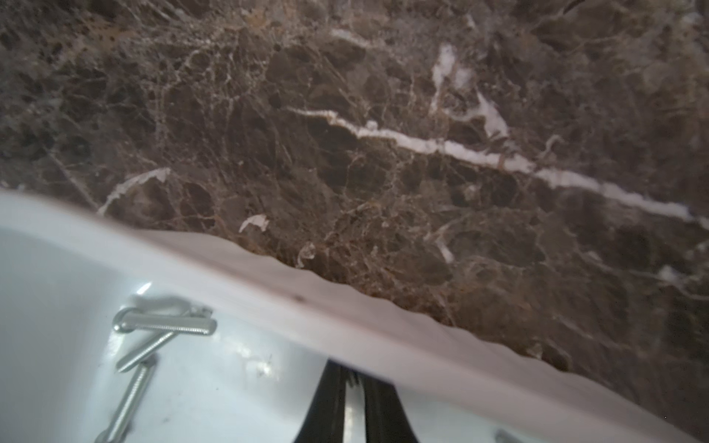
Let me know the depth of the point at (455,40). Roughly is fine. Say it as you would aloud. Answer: eleven centimetres
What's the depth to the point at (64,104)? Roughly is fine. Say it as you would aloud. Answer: eleven centimetres
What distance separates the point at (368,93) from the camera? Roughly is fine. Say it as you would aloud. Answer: eleven centimetres
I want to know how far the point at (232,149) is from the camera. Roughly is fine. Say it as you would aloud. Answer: eleven centimetres
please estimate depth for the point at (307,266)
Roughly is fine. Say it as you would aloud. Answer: eleven centimetres
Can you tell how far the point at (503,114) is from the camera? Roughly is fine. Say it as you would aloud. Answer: eleven centimetres
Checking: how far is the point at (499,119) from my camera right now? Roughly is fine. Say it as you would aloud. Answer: eleven centimetres
